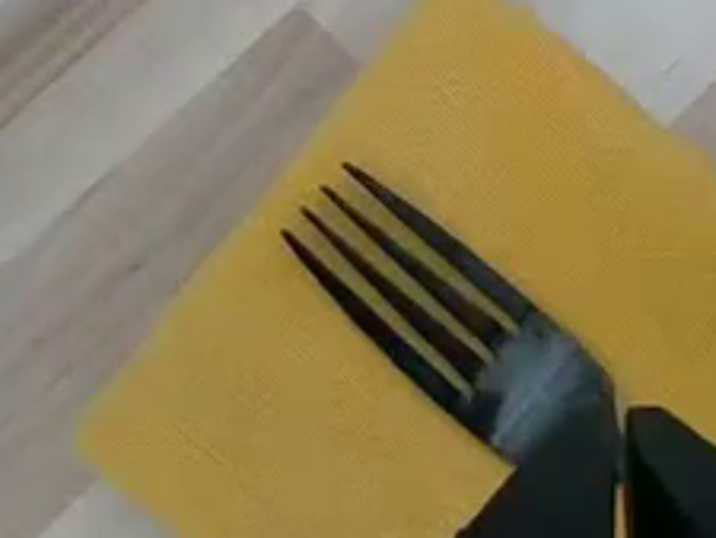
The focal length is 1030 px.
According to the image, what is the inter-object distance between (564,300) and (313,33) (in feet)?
0.24

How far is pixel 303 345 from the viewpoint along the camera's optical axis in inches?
7.56

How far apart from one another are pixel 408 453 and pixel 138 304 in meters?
0.06

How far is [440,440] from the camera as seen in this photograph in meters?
0.19

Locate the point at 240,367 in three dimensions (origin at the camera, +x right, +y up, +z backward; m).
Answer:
(-0.021, -0.018, -0.193)

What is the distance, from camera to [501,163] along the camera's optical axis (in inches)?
7.66

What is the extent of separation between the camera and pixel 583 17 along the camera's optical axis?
0.20 m

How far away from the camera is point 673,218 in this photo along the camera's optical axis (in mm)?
189

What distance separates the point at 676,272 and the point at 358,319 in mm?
60

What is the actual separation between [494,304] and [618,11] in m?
0.07

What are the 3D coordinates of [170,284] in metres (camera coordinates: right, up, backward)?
(-0.034, -0.003, -0.199)

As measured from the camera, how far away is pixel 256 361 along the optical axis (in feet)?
0.63

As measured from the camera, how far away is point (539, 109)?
196mm

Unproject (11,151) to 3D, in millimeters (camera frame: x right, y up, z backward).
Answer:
(-66, 22, -208)

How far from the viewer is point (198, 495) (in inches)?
7.46

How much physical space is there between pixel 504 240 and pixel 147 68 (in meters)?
0.08

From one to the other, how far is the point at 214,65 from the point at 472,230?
0.06 metres

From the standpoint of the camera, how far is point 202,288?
0.20 m
